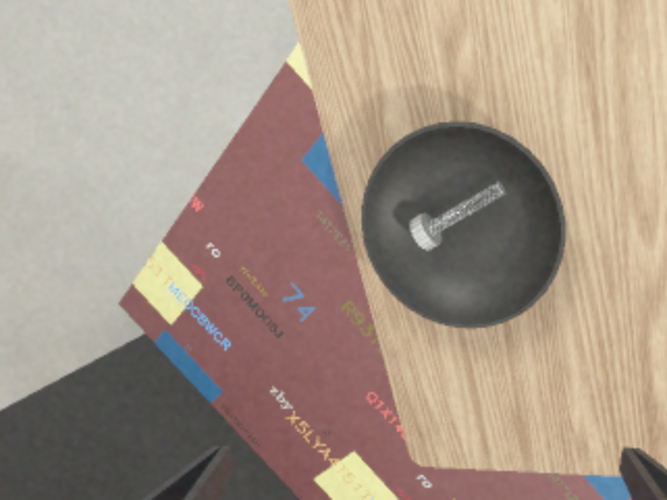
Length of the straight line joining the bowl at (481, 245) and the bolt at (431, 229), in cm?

3.7 cm

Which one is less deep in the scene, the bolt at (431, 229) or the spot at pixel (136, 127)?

the bolt at (431, 229)

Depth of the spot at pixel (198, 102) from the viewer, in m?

1.390 m

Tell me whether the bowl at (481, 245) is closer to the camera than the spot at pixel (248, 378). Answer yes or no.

yes

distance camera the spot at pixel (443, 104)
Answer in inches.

13.4 in

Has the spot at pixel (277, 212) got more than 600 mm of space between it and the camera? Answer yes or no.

no

